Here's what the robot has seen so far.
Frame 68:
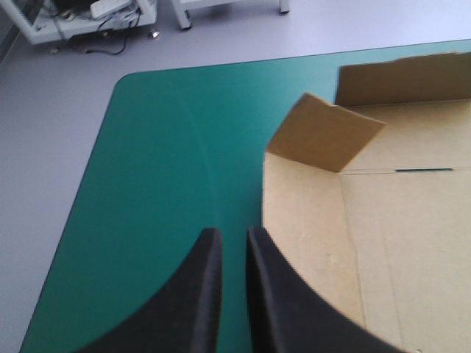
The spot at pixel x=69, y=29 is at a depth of 2.01 m.
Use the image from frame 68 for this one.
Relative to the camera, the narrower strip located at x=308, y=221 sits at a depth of 0.40 m.
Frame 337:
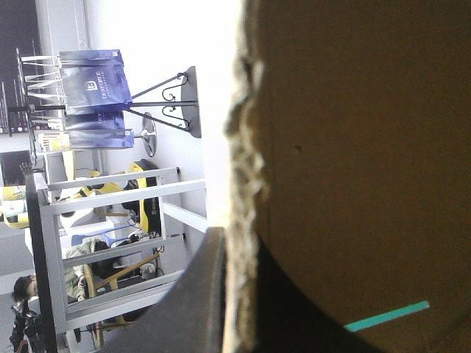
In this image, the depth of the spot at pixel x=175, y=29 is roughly 2.68 m.
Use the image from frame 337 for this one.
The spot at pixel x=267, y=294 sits 0.08 m from the camera.
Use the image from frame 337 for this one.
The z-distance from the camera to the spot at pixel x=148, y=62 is 3.15 m.
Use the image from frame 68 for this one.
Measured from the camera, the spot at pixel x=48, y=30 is 2.05 m away.
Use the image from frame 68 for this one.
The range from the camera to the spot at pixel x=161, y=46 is 2.09 m.
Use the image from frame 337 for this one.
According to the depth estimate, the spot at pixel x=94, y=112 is 2.57 m from the camera.
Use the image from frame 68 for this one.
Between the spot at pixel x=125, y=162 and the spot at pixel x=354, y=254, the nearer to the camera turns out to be the spot at pixel x=354, y=254.
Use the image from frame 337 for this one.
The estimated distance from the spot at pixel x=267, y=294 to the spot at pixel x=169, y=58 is 2.91 m.
